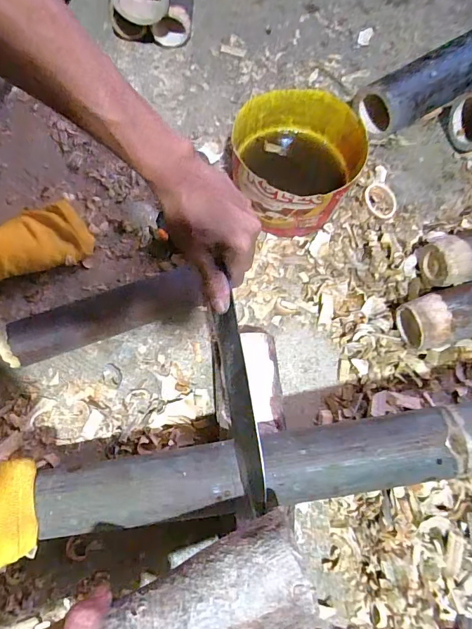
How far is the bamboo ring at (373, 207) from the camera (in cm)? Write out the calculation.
Edges: (380, 182), (380, 219)
Physical size ≈ 4.8 cm
Size in the image = 219 - 182 = 37 px
Focal length ≈ 400 px
Depth = focal length × physical size / size in the image = 400 × 4.8 / 37 = 51.9 cm
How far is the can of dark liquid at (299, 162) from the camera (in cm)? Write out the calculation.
Edges: (299, 89), (299, 236)
Physical size ≈ 18.3 cm
Size in the image = 236 - 89 = 147 px
Depth = focal length × physical size / size in the image = 400 × 18.3 / 147 = 49.8 cm
